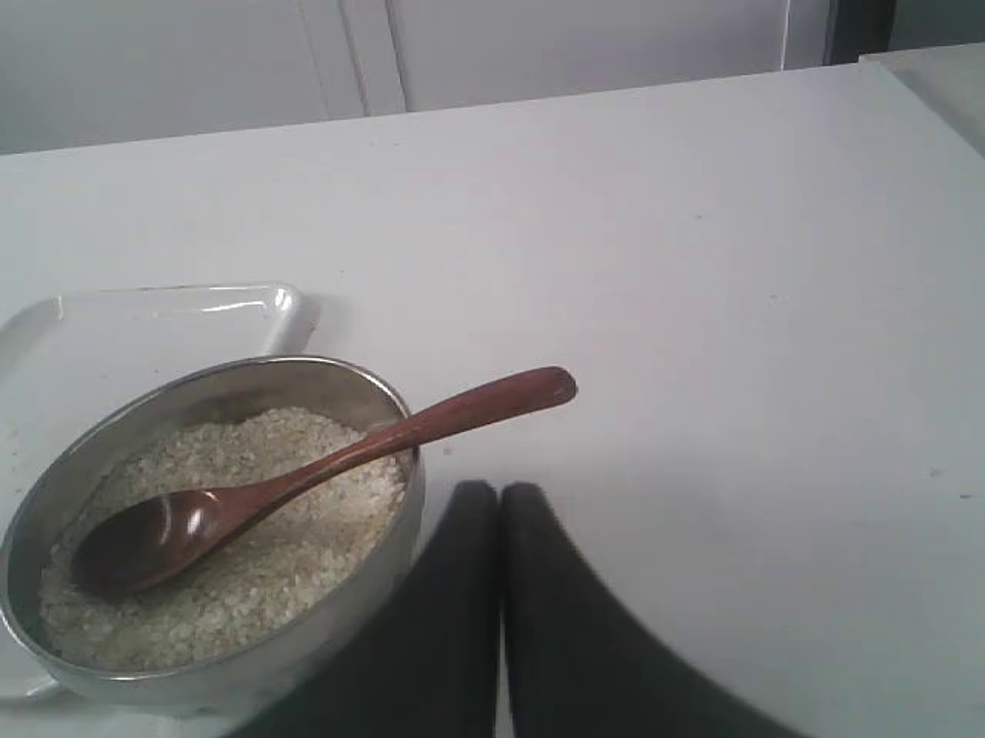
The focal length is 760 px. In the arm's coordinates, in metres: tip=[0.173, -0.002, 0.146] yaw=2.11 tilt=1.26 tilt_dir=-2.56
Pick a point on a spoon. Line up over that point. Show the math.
Spoon: pixel (354, 455)
Spot straight below the gripper: below the picture
Gap right in the picture: about -0.056 m
Gap up in the picture: about 0.105 m
Picture right, in the arm's axes = (cos(yaw), sin(yaw)) = (cos(2.11), sin(2.11)) = (-0.513, 0.858)
Picture up, in the arm's axes = (-sin(yaw), cos(yaw)) = (-0.858, -0.513)
Move = gap right * picture right + gap up * picture up = -0.056 * (-0.513, 0.858) + 0.105 * (-0.858, -0.513) = (-0.061, -0.102) m
Goal = tip + move = (0.173, -0.002) + (-0.061, -0.102) = (0.112, -0.104) m
Length of the move = sqrt((-0.061)^2 + (-0.102)^2) = 0.119 m
Lined up before the move (within 0.02 m)? 0.119 >= 0.02, so no
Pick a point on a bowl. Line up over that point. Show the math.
Bowl: pixel (230, 371)
Spot straight below the gripper: below the picture
Gap right in the picture: about -0.120 m
Gap up in the picture: about 0.169 m
Picture right, in the arm's axes = (cos(yaw), sin(yaw)) = (cos(2.11), sin(2.11)) = (-0.513, 0.858)
Picture up, in the arm's axes = (-sin(yaw), cos(yaw)) = (-0.858, -0.513)
Move = gap right * picture right + gap up * picture up = -0.120 * (-0.513, 0.858) + 0.169 * (-0.858, -0.513) = (-0.083, -0.190) m
Goal = tip + move = (0.173, -0.002) + (-0.083, -0.190) = (0.090, -0.192) m
Length of the move = sqrt((-0.083)^2 + (-0.190)^2) = 0.207 m
Lined up before the move (within 0.02 m)? 0.207 >= 0.02, so no
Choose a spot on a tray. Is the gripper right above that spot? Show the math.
Tray: pixel (139, 325)
Spot straight below the gripper: below the picture
Gap right in the picture: about -0.242 m
Gap up in the picture: about 0.311 m
Picture right, in the arm's axes = (cos(yaw), sin(yaw)) = (cos(2.11), sin(2.11)) = (-0.513, 0.858)
Picture up, in the arm's axes = (-sin(yaw), cos(yaw)) = (-0.858, -0.513)
Move = gap right * picture right + gap up * picture up = -0.242 * (-0.513, 0.858) + 0.311 * (-0.858, -0.513) = (-0.143, -0.367) m
Goal = tip + move = (0.173, -0.002) + (-0.143, -0.367) = (0.030, -0.369) m
Length of the move = sqrt((-0.143)^2 + (-0.367)^2) = 0.394 m
Lined up (within 0.02 m)? 0.394 >= 0.02, so no
